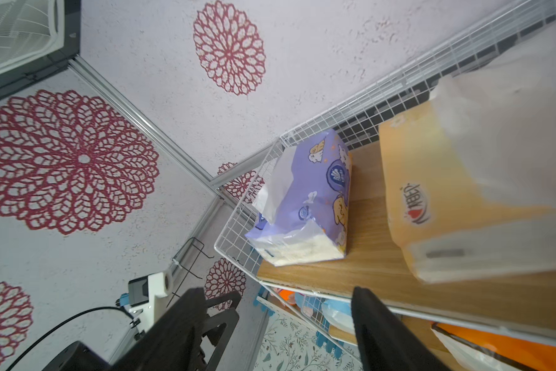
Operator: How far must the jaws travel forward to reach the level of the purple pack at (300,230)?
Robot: About 0.088 meters.
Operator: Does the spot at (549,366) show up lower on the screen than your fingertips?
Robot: Yes.
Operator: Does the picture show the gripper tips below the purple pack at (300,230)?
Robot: Yes.
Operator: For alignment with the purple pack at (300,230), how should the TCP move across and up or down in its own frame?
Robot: 0.019 meters to the right; 0.033 meters down.
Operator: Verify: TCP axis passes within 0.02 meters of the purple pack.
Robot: No.
